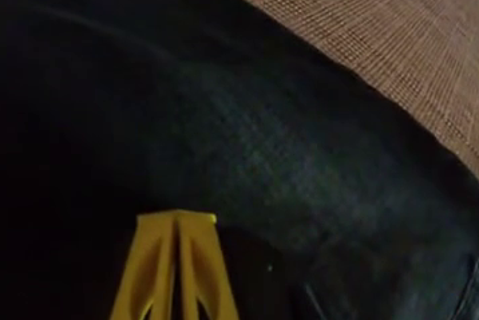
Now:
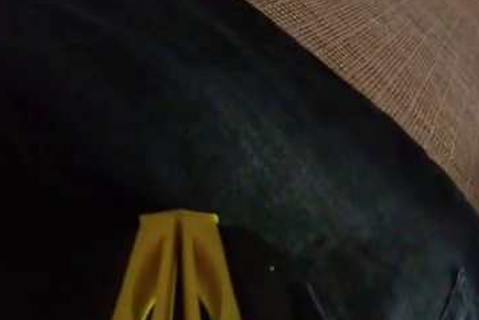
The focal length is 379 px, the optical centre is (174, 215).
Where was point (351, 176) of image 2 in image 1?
[356, 167]
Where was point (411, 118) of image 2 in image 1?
[423, 104]
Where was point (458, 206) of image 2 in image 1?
[472, 194]
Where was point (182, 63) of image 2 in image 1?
[177, 63]
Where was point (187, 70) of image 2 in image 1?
[182, 69]
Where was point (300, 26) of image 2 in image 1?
[302, 17]
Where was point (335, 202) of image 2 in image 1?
[338, 195]
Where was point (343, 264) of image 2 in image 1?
[347, 258]
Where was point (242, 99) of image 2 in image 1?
[240, 95]
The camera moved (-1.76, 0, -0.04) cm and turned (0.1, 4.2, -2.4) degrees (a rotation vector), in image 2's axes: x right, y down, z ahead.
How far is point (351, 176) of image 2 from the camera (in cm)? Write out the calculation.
In image 1: (356, 167)
Lens distortion: too large to triangulate
Depth ~ 25.8 cm
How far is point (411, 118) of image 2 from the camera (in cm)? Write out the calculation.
In image 1: (423, 104)
Lens distortion: too large to triangulate
Depth ~ 37.0 cm
